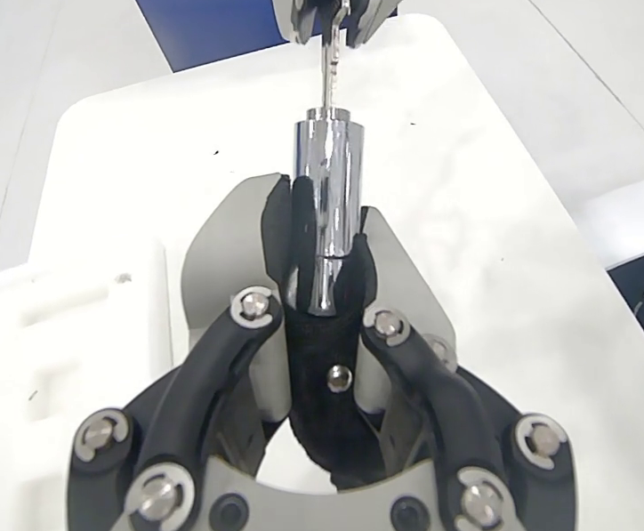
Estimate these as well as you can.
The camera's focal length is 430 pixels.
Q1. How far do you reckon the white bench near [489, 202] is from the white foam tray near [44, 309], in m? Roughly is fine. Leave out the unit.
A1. 0.47

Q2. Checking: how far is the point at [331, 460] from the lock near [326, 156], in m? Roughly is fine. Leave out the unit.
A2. 0.08

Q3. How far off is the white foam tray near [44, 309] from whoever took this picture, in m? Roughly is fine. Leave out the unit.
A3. 0.43

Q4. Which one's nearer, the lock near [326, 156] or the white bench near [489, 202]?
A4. lock

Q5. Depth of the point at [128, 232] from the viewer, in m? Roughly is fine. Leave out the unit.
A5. 0.50

